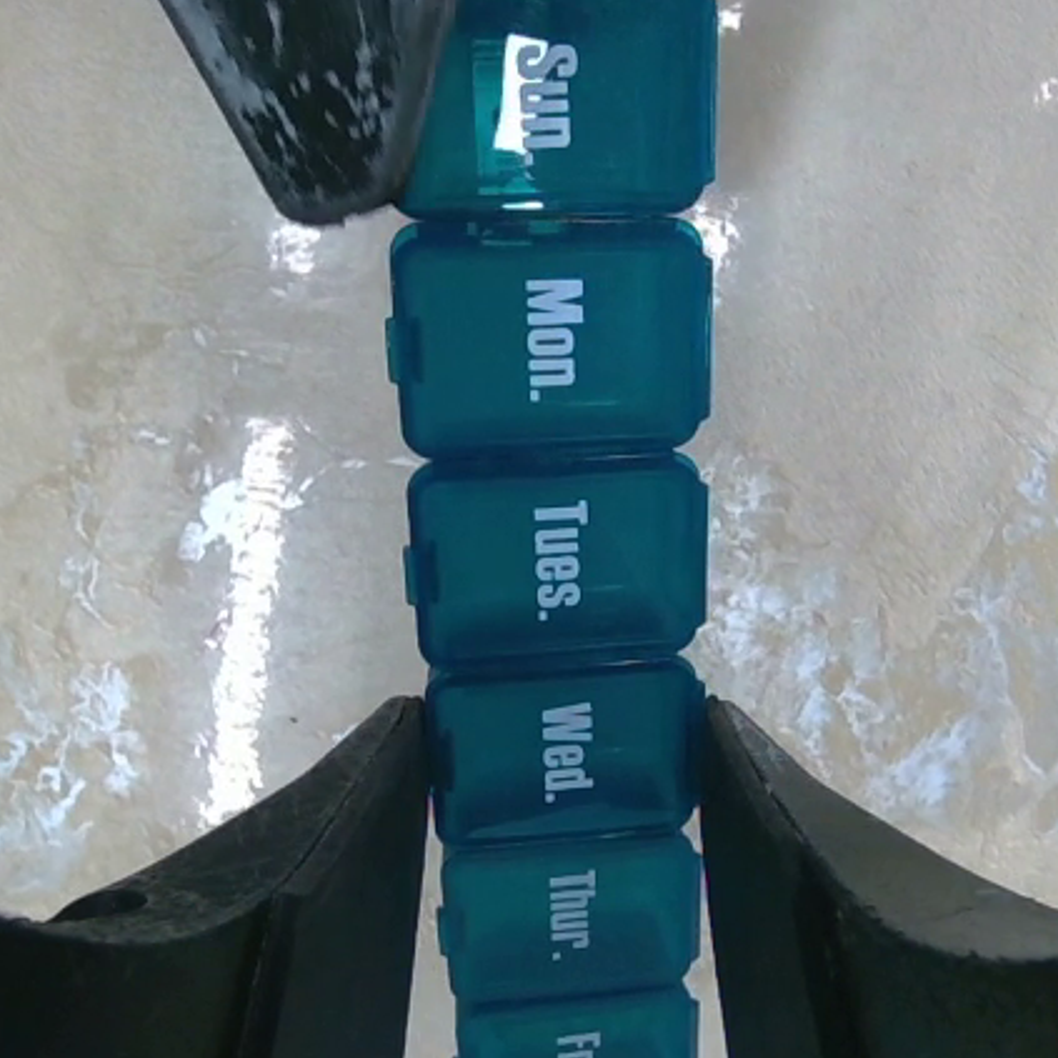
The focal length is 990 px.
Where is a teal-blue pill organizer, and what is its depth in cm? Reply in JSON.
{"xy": [574, 561], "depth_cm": 13.0}
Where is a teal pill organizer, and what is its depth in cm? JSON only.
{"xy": [551, 338], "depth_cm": 12.1}
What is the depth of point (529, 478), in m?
0.13
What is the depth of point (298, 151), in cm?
9.1
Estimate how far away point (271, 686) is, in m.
0.22
